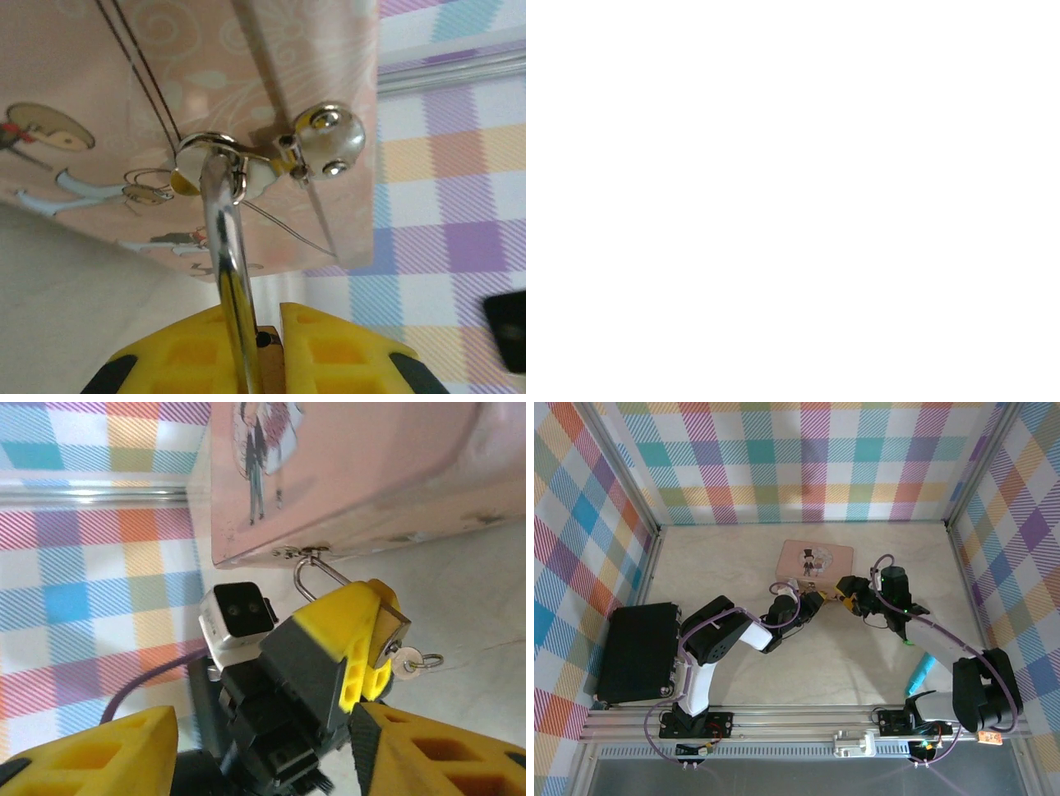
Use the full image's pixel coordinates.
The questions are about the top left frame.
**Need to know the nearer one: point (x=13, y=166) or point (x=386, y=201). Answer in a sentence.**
Between point (x=13, y=166) and point (x=386, y=201), the one closer to the camera is point (x=13, y=166).

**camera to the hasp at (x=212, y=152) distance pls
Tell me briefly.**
The depth at the hasp at (x=212, y=152) is 2.4 inches.

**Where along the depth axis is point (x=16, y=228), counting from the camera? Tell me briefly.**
The distance between the lens and point (x=16, y=228) is 3.9 inches.

